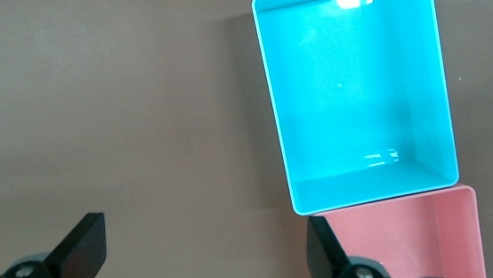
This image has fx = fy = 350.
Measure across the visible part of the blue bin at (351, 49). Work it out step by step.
Actual size ≈ 25.4 cm
Edges: (272, 104), (443, 70)
Apparent size = √((443 - 272)² + (104 - 70)²) = 174 px
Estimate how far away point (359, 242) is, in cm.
59.8
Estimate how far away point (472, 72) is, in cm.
56.9
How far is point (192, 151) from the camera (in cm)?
59.6
